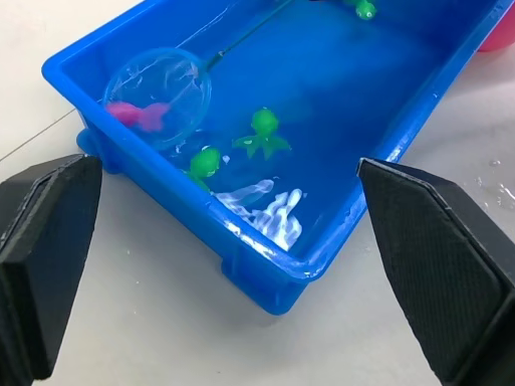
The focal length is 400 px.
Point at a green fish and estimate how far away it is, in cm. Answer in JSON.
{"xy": [264, 120], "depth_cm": 27.3}
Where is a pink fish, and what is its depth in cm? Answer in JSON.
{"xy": [130, 115], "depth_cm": 25.5}
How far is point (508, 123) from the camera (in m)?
0.314
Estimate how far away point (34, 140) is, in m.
0.292
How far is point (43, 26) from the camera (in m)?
0.385
